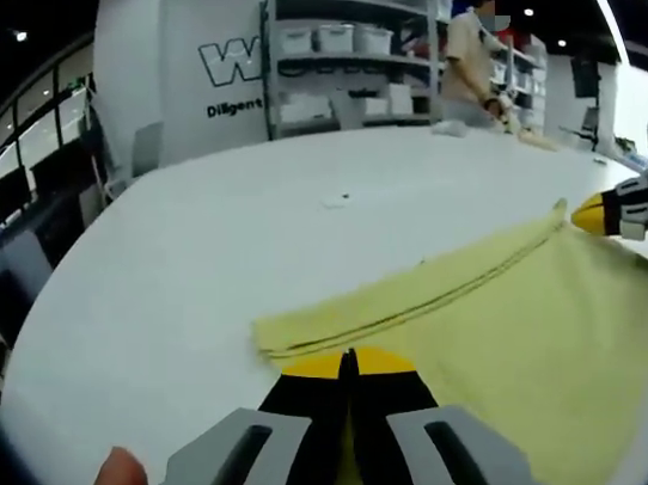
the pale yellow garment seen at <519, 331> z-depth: 11.2 cm
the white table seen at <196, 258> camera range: 23.0 cm
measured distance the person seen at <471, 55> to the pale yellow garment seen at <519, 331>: 144.2 cm
